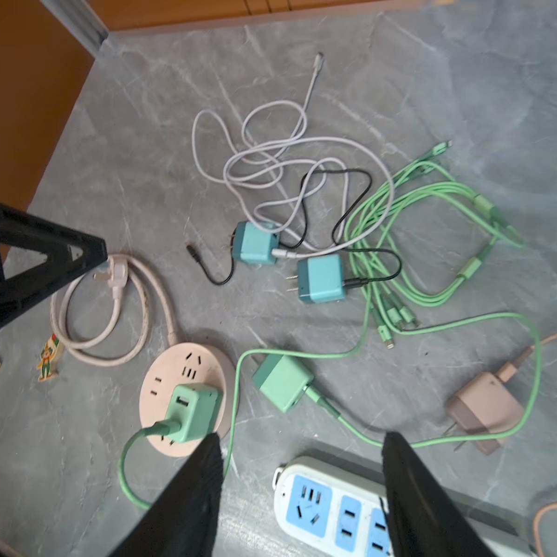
the white power strip @ (330,506) up/down from approach axis (gripper frame): 7.3 inches down
the white power strip @ (330,506) offset left or right of the fingertips: 1.0 inches to the right
remaining stroke from the fingertips to the white power strip @ (330,506): 3.3 inches
